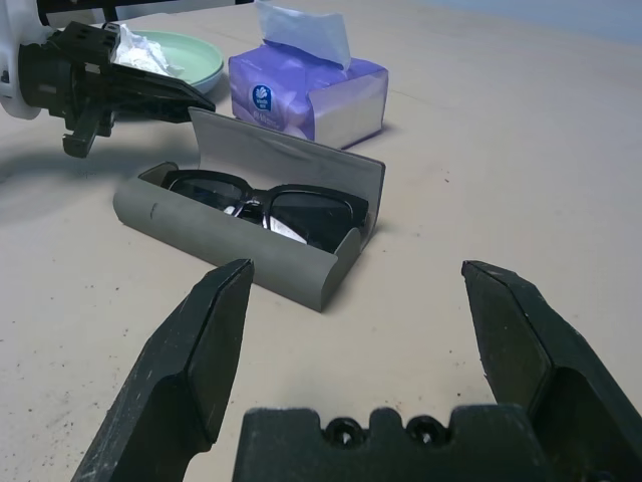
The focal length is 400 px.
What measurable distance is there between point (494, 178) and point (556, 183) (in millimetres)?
57

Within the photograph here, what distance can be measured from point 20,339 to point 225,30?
2.069 feet

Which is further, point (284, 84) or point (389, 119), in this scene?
point (389, 119)

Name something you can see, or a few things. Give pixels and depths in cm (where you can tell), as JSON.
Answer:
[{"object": "grey glasses case", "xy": [241, 251]}, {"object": "black sunglasses", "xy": [263, 208], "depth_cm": 24.8}]

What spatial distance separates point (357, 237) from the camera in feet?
0.797

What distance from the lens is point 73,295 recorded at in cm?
21.1

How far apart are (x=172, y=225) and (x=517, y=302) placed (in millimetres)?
200

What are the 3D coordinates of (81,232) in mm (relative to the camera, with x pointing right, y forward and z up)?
(-152, 249, 5)

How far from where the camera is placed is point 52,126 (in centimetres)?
35.6

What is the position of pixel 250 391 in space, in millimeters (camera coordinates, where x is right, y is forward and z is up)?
(-31, 179, -68)

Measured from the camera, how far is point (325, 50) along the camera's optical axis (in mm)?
326

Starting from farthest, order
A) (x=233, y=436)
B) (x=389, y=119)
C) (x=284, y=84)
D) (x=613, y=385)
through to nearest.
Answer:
(x=389, y=119) → (x=284, y=84) → (x=233, y=436) → (x=613, y=385)

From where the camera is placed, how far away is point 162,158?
0.328m

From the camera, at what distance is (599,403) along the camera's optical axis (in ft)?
0.225

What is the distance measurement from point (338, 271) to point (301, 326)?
3.7 centimetres

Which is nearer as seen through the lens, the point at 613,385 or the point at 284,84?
the point at 613,385

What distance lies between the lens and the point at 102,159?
1.048 feet

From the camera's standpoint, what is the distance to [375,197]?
0.834 ft
